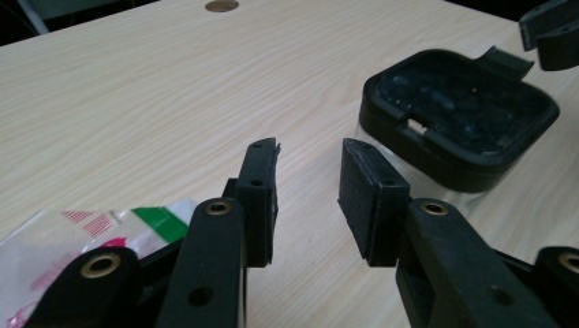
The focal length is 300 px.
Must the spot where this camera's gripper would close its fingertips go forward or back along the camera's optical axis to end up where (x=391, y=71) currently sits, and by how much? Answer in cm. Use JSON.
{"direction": "forward", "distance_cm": 4.5}

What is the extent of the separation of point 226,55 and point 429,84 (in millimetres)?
254

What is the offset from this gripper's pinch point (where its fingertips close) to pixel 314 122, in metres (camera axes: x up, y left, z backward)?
(0.039, -0.012, -0.151)

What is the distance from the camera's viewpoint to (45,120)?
0.27 m

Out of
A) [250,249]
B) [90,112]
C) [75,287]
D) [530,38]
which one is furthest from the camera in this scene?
[90,112]

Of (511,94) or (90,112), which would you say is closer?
(511,94)

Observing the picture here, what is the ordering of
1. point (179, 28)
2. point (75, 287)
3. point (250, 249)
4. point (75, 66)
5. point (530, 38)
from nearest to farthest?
point (75, 287) → point (250, 249) → point (530, 38) → point (75, 66) → point (179, 28)

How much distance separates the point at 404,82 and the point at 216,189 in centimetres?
14.2

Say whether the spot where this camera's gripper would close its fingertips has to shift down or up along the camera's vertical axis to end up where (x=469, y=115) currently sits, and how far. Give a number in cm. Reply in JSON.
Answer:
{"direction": "up", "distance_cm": 2.4}

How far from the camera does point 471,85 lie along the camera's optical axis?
14.9 centimetres

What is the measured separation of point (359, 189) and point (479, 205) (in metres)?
0.16

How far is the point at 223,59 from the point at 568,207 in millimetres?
333

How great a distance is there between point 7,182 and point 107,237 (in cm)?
14.5

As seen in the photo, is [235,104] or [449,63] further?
[235,104]

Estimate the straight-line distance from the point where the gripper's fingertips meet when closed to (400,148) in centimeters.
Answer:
4.9

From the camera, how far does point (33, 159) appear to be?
23.6cm

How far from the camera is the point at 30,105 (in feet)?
0.92

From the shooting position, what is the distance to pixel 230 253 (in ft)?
0.20

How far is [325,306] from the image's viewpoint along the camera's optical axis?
0.535 feet

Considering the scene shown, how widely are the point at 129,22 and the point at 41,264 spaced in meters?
0.38

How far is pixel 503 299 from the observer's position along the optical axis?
0.164 ft

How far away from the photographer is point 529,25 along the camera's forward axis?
18.8 centimetres

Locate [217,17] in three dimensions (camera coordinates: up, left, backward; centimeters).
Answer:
(20.4, 9.9, -40.9)

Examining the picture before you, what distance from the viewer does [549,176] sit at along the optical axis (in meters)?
0.22

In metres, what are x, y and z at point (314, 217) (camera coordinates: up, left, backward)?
(-0.036, -0.017, -0.200)

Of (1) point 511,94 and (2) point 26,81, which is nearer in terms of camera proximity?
(1) point 511,94

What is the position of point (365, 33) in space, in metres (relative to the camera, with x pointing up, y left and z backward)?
(0.165, -0.096, -0.373)
